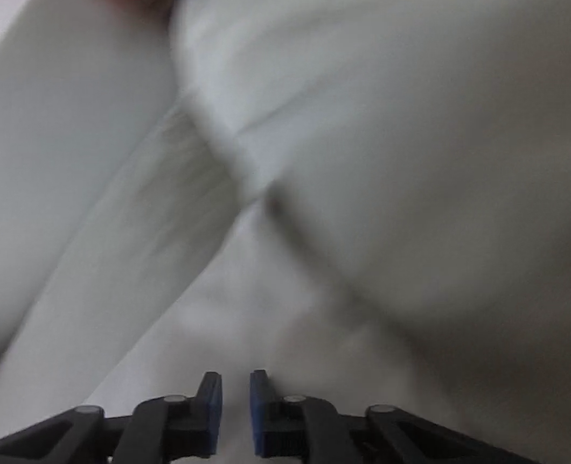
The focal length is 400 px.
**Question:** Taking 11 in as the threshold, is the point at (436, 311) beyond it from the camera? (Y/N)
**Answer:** N

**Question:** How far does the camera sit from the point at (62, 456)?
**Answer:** ~2.2 in

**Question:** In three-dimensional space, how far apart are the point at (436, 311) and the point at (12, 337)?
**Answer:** ~25.9 in

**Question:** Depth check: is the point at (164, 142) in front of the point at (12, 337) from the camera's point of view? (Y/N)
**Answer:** Y

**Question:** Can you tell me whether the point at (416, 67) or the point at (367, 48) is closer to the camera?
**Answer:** the point at (416, 67)

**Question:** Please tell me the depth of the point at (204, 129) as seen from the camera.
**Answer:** ~13.8 in

